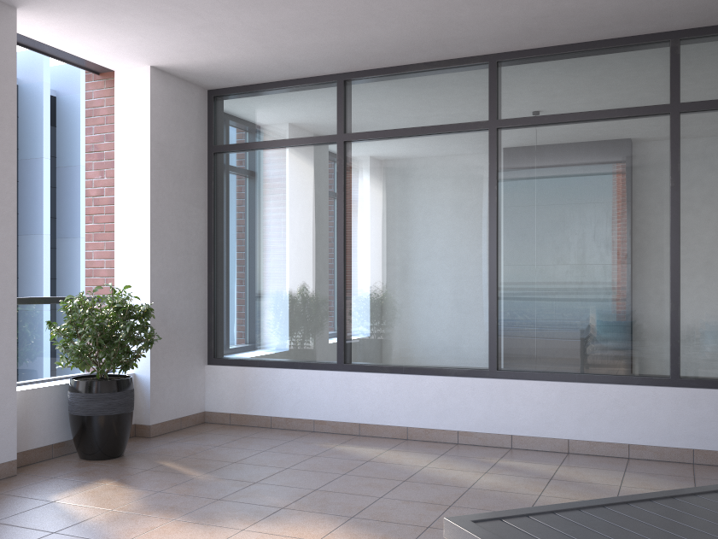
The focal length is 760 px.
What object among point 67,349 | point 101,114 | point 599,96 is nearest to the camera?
point 67,349

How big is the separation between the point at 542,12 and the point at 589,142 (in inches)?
40.6

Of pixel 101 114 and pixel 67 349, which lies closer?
pixel 67 349

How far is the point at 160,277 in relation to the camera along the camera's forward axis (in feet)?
19.6

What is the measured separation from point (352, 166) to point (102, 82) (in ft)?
6.94

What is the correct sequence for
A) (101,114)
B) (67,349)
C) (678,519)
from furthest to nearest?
(101,114)
(67,349)
(678,519)

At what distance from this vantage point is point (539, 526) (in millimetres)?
2180

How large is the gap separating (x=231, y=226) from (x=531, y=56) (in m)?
2.80

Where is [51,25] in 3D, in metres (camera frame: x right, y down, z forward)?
(-2.03, -1.61, 5.00)

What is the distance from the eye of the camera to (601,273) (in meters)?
5.35

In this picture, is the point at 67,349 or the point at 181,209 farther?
the point at 181,209

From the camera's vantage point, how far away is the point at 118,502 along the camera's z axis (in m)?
4.04

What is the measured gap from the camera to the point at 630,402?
5.20 m

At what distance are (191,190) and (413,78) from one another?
2064 millimetres

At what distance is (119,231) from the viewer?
5.99m

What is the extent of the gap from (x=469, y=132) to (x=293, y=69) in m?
1.49

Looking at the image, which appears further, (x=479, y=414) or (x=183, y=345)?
(x=183, y=345)

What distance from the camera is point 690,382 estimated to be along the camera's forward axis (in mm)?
5091

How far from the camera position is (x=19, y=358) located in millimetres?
5095

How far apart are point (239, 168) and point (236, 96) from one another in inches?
24.4

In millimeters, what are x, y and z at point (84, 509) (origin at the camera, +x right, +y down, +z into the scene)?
(-1443, 1259, 3911)

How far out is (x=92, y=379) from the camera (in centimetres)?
511

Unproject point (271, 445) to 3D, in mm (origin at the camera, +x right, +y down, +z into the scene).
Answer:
(-653, 1305, 5570)
